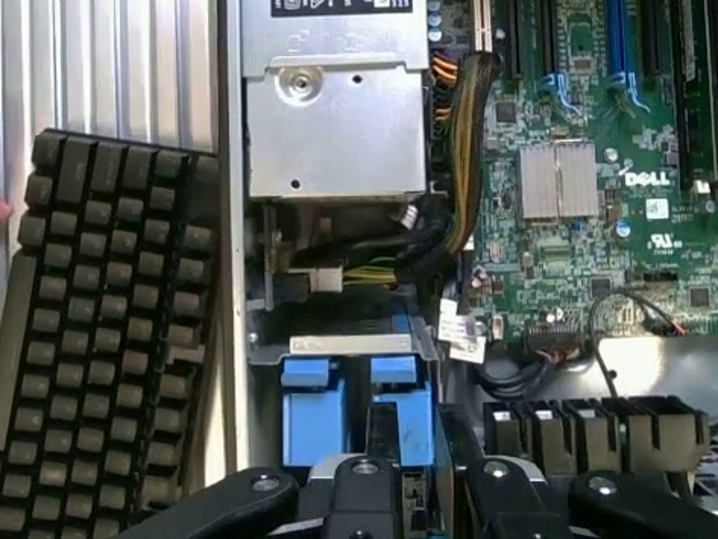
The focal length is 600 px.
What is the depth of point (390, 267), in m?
0.292
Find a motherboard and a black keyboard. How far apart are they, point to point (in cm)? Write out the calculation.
Motherboard: pixel (670, 131), depth ≈ 36.0 cm
Black keyboard: pixel (90, 419), depth ≈ 35.2 cm
Difference across the image ≈ 38.8 cm
Depth difference = 36.0 - 35.2 = 0.8 cm
Total distance = √(difference across the image² + depth difference²) = √(38.8² + 0.8²) = 38.8 cm
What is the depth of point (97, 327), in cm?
35.3
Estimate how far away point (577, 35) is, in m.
0.364
